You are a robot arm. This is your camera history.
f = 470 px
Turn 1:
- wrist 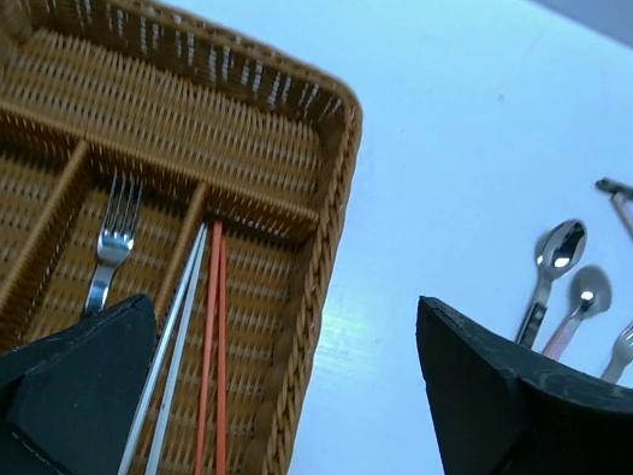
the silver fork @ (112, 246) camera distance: 33.9 centimetres.
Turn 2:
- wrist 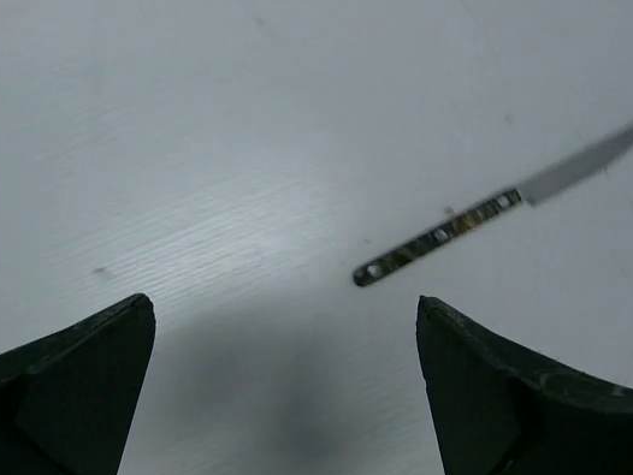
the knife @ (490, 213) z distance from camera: 29.5 centimetres.
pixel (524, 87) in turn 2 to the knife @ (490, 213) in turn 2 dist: 8.8 centimetres.
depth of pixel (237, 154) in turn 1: 40.3 centimetres.
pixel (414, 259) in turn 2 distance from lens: 28.4 centimetres.
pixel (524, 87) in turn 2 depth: 31.1 centimetres.
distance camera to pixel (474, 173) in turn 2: 29.9 centimetres.
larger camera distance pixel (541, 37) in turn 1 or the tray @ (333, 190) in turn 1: Pixel (541, 37) in turn 1.
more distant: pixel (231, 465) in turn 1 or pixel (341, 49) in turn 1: Pixel (341, 49) in turn 1.
